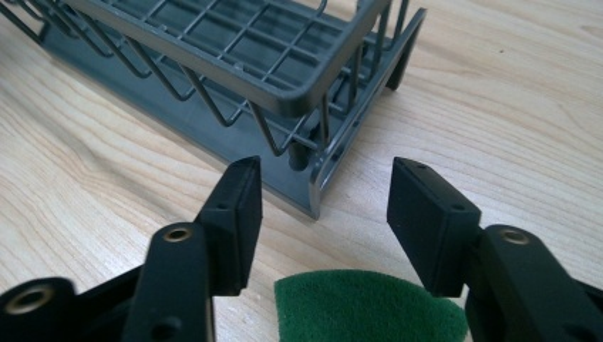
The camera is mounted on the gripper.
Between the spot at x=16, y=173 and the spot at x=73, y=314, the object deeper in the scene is the spot at x=16, y=173.
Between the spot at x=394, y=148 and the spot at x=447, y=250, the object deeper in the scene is the spot at x=394, y=148.
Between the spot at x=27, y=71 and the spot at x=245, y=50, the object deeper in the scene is the spot at x=27, y=71.
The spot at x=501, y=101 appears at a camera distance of 17.7cm.
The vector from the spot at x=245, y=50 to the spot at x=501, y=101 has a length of 15.0cm.
